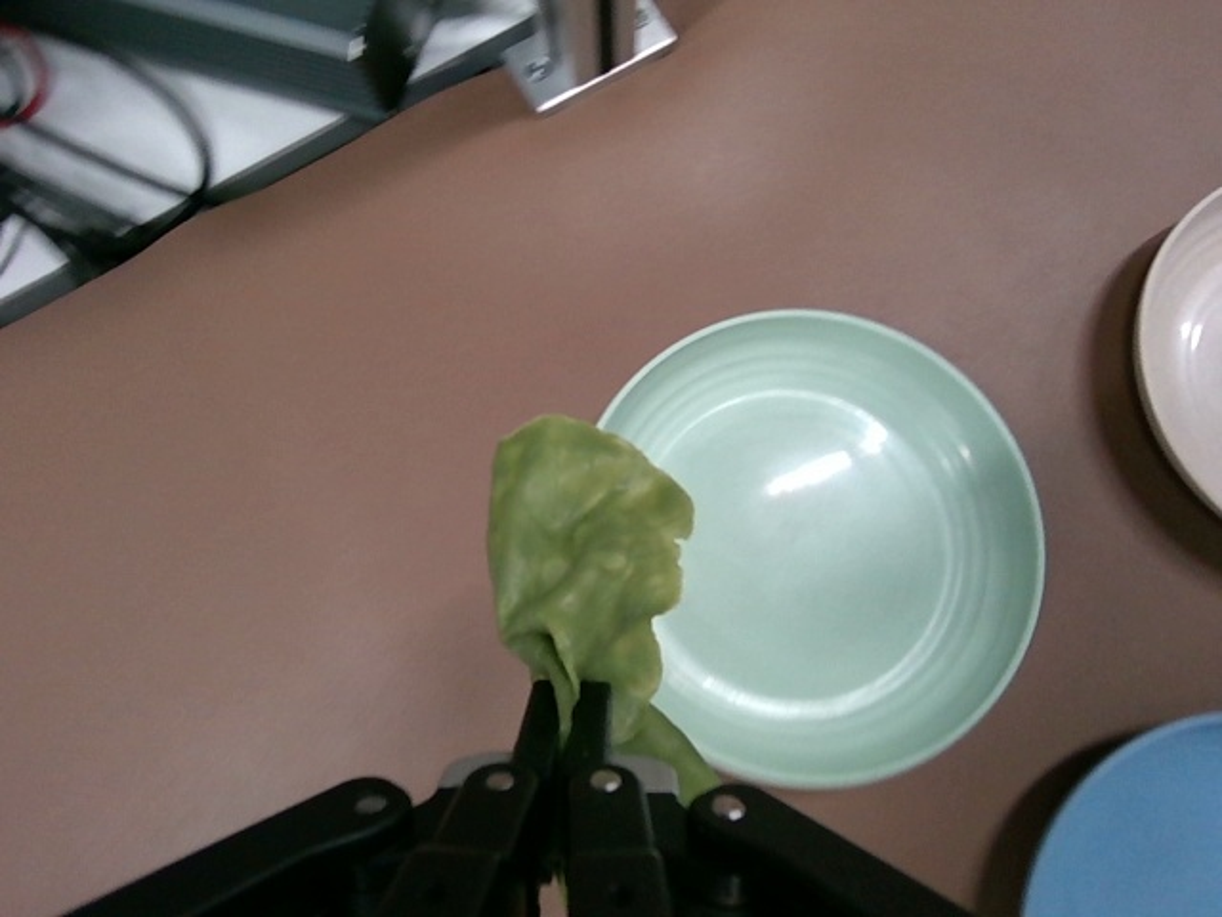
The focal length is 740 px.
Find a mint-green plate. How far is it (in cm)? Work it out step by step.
Location: (850, 621)
Edge pixels: (787, 312), (883, 776)
Apparent size = √((883 - 787)² + (776 - 312)²) = 474 px
True size ≈ 19.5 cm
Distance from the camera = focal length · true size / apparent size = 740 · 19.5 / 474 = 30.4 cm
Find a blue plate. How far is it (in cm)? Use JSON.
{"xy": [1131, 849], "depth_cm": 29.9}
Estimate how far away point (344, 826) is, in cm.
10.4
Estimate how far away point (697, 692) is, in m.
0.31
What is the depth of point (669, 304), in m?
0.35
